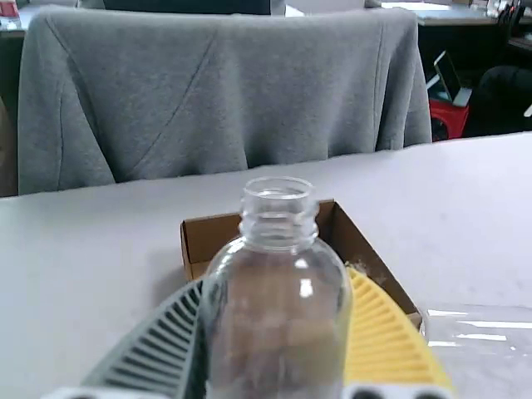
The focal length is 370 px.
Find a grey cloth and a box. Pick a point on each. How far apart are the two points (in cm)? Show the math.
Grey cloth: at (131, 96), depth ≈ 44.4 cm
Box: at (204, 234), depth ≈ 37.2 cm
Gap across the image ≈ 18.5 cm
Depth gap = 44.4 - 37.2 = 7.2 cm
Straight-line distance = √(gap across the image² + depth gap²) = √(18.5² + 7.2²) = 19.9 cm
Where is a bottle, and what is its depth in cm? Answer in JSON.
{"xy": [276, 305], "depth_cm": 9.2}
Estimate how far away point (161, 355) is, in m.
0.086
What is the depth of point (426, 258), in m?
0.355
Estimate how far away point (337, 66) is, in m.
0.473
